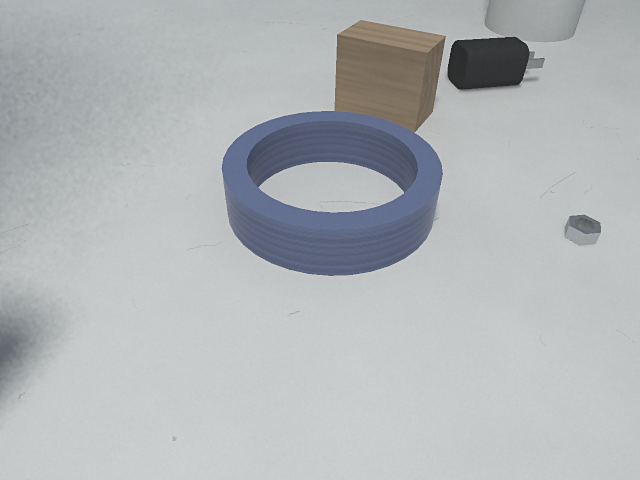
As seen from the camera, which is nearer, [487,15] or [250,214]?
[250,214]

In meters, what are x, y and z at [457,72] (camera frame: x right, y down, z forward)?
(0.092, -0.113, 0.338)

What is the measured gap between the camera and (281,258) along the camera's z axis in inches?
8.02

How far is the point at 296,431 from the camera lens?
0.500 feet

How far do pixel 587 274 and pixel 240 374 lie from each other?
145mm

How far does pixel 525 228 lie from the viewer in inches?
8.99

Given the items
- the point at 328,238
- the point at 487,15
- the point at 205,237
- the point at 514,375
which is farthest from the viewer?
the point at 487,15

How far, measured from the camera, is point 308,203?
0.240 m

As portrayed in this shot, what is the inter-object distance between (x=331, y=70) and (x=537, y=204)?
0.187 metres

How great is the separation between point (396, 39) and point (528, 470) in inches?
8.81

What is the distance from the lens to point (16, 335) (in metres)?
0.178

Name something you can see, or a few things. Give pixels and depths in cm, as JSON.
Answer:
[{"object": "charger", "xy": [490, 62], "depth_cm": 32.6}]

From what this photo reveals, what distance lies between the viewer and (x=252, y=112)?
0.312 metres

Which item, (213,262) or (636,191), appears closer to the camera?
(213,262)

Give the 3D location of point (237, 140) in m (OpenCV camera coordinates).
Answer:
(-0.039, -0.047, 0.237)

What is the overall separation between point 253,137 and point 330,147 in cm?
4.4

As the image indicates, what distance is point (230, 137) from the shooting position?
11.32 inches

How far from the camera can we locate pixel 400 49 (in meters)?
0.271
